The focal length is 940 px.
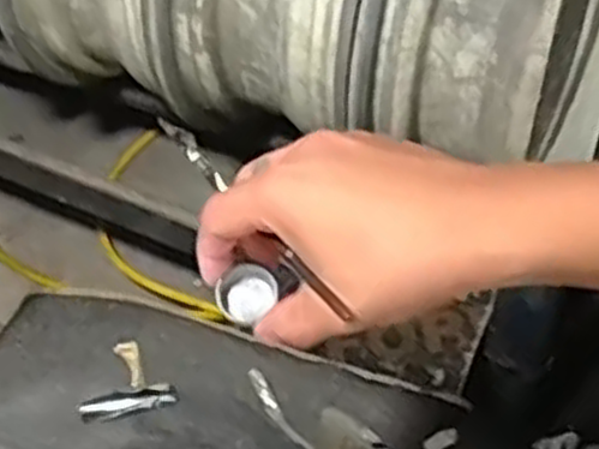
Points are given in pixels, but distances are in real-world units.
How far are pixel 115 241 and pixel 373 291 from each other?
77.6cm

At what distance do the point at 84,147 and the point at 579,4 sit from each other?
80.1cm

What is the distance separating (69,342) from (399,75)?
0.35 m

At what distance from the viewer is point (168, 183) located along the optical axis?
1.18 m

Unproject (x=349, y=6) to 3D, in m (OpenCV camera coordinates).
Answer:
(0.037, -0.163, 0.702)

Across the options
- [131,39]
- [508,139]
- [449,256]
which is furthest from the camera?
[131,39]

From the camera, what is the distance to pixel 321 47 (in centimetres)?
74.3

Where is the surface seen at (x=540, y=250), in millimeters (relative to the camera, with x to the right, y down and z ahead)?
(90, 10, 361)

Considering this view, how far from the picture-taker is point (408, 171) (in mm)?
387

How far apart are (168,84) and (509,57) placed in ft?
1.01

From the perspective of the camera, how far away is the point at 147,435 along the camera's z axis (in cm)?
72.3

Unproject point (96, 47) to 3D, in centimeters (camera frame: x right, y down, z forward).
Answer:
(-20.0, -17.5, 91.1)

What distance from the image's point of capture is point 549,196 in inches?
14.31

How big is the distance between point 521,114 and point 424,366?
219 mm

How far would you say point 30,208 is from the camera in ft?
3.73

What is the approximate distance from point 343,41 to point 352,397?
0.28 m

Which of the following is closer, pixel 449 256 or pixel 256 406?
pixel 449 256

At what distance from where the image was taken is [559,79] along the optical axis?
22.42 inches

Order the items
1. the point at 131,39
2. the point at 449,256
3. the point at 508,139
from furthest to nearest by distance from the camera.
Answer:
the point at 131,39 > the point at 508,139 > the point at 449,256

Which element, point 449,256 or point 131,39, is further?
point 131,39

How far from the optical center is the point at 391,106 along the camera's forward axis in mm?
744

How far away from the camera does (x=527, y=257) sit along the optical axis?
36.2 cm

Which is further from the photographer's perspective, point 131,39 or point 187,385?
point 131,39
